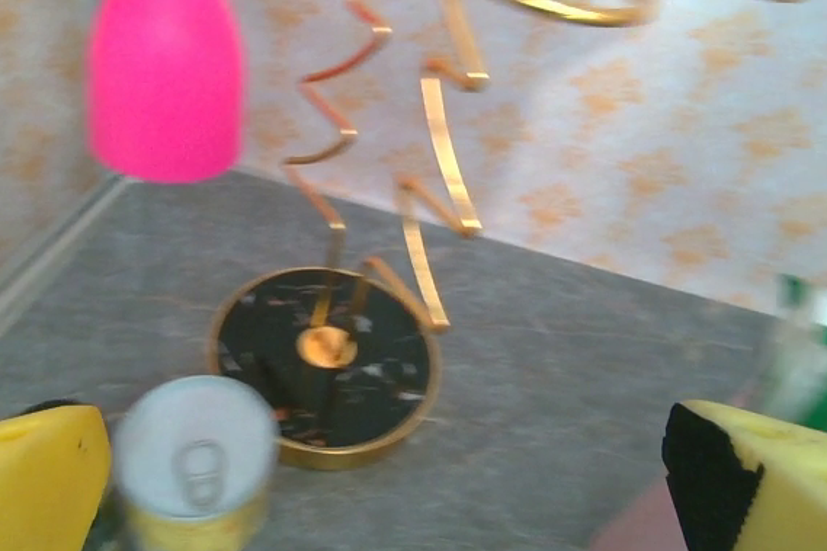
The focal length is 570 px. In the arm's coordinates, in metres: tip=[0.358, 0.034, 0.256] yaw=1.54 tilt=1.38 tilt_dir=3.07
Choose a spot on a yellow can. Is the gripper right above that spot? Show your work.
Yellow can: at (192, 468)
Going straight down, the gripper lands: below the image
Error right in the image ≈ -0.050 m
Error up in the image ≈ 0.090 m
Image right, in the arm's axes = (cos(yaw), sin(yaw)) = (cos(1.54), sin(1.54)) = (0.031, 1.000)
Image up, in the arm's axes = (-sin(yaw), cos(yaw)) = (-1.000, 0.031)
Move = error right × image right + error up × image up = -0.050 × (0.031, 1.000) + 0.090 × (-1.000, 0.031) = (-0.092, -0.047) m
Goal = tip + move = (0.358, 0.034) + (-0.092, -0.047) = (0.266, -0.013) m
Length of the move = √((-0.092)² + (-0.047)²) = 0.103 m
Lined up (within 0.02 m)? 0.103 ≥ 0.02, so no
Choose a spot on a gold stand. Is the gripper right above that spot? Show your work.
Gold stand: at (327, 364)
Going straight down, the gripper lands: below the image
Error right in the image ≈ 0.013 m
Error up in the image ≈ 0.192 m
Image right, in the arm's axes = (cos(yaw), sin(yaw)) = (cos(1.54), sin(1.54)) = (0.031, 1.000)
Image up, in the arm's axes = (-sin(yaw), cos(yaw)) = (-1.000, 0.031)
Move = error right × image right + error up × image up = 0.013 × (0.031, 1.000) + 0.192 × (-1.000, 0.031) = (-0.192, 0.019) m
Goal = tip + move = (0.358, 0.034) + (-0.192, 0.019) = (0.166, 0.053) m
Length of the move = √((-0.192)² + 0.019²) = 0.193 m
Lined up (within 0.02 m)? 0.193 ≥ 0.02, so no
